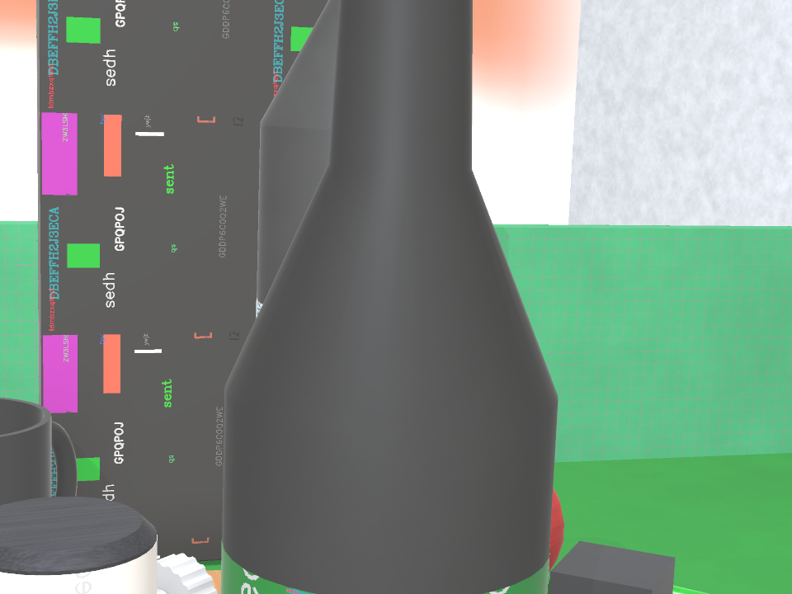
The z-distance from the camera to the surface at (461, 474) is 285 mm.
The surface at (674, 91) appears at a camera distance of 5422 mm.
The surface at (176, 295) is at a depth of 699 mm.
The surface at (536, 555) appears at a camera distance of 305 mm.
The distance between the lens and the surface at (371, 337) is 285 mm.
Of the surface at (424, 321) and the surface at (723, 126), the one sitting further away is the surface at (723, 126).
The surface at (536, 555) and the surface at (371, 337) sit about 63 mm from each other.
